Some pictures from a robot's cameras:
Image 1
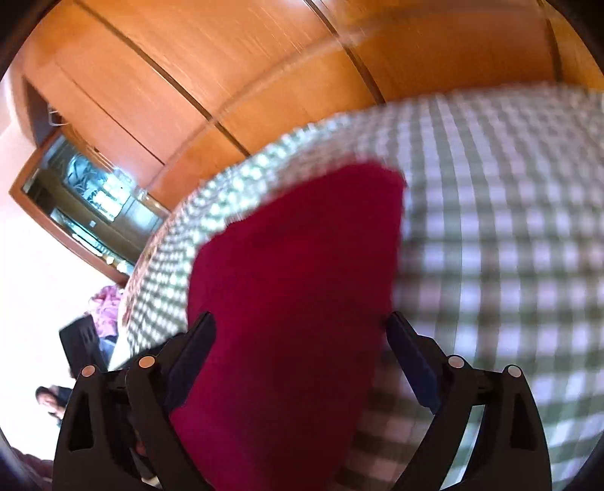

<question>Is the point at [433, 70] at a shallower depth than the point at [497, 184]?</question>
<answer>no</answer>
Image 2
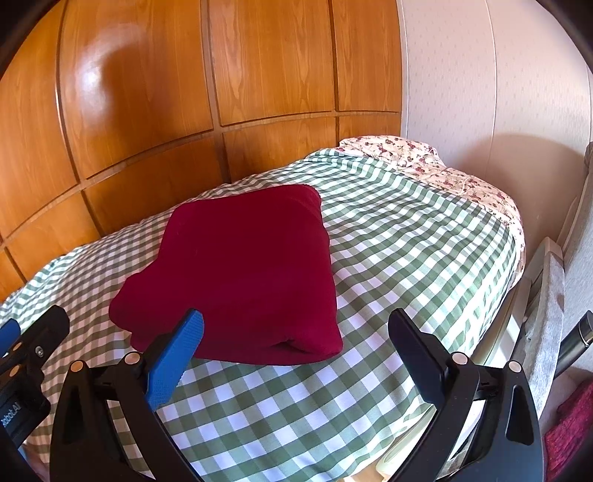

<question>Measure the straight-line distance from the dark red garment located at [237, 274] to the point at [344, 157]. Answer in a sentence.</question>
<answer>That's roughly 0.530 m.</answer>
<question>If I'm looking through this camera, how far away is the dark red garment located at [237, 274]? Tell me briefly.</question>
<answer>Depth: 0.192 m.</answer>
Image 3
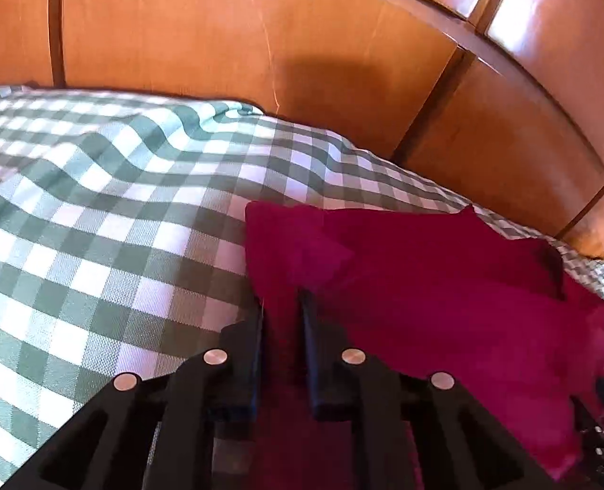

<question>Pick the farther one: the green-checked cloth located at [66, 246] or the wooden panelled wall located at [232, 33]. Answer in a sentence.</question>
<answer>It's the wooden panelled wall.</answer>
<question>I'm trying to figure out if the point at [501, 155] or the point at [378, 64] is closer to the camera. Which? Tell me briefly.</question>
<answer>Looks like the point at [378, 64].</answer>
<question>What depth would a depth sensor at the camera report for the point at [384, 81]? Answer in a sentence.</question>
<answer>It's 0.225 m away.</answer>
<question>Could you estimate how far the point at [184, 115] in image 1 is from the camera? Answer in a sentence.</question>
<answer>That's 0.513 m.</answer>
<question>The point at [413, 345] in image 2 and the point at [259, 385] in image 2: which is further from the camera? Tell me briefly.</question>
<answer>the point at [259, 385] in image 2</answer>
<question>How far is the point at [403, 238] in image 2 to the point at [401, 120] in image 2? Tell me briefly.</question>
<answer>0.779 m</answer>
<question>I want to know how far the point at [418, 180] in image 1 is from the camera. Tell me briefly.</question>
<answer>Roughly 0.173 m.</answer>
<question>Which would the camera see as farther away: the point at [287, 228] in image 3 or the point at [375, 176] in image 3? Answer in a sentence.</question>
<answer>That would be the point at [375, 176] in image 3.</answer>
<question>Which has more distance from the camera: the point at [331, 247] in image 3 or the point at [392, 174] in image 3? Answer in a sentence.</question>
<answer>The point at [392, 174] in image 3, it's more distant.</answer>
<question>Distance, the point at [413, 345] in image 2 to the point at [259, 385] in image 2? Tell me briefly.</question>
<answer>Roughly 0.142 m.</answer>
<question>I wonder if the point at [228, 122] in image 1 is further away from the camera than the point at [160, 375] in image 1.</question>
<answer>yes</answer>
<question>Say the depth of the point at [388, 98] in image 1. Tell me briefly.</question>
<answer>0.351 m, roughly.</answer>
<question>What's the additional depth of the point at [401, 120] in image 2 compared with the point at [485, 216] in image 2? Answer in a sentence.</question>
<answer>The point at [401, 120] in image 2 is farther by 0.453 m.</answer>
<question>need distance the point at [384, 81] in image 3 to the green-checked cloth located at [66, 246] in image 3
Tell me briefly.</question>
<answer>Roughly 0.269 m in a straight line.</answer>
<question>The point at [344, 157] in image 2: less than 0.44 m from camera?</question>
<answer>no</answer>
